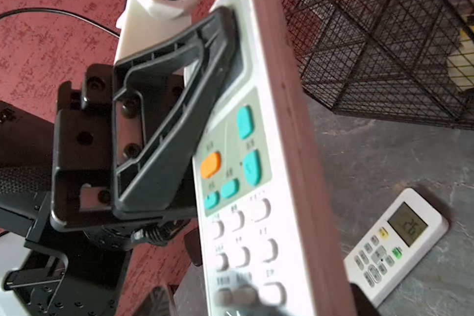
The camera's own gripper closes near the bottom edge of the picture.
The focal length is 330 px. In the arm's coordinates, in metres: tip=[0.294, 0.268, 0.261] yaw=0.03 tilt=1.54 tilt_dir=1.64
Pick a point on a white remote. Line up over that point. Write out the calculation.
White remote: pixel (410, 228)
Spot straight below the gripper: (245, 303)
Offset right in the image ≈ -0.024 m (measured parallel to the ground, though from here the point appears right of the landing spot)
Offset up in the image ≈ 0.170 m
Image right, in the arm's axes = (cos(yaw), sin(yaw)) = (cos(0.03), sin(0.03)) = (1.000, 0.030)
Image up, in the arm's axes = (-sin(yaw), cos(yaw)) = (-0.030, 1.000)
Move = offset right × image right + offset up × image up = -0.024 × (1.000, 0.030) + 0.170 × (-0.030, 1.000) = (-0.029, 0.169) m
Goal = tip + move = (0.294, 0.268) + (-0.029, 0.169) = (0.265, 0.437) m
Distance to move = √((-0.029)² + 0.169²) = 0.171 m
Lined up before moving (within 0.02 m)? 0.171 ≥ 0.02, so no
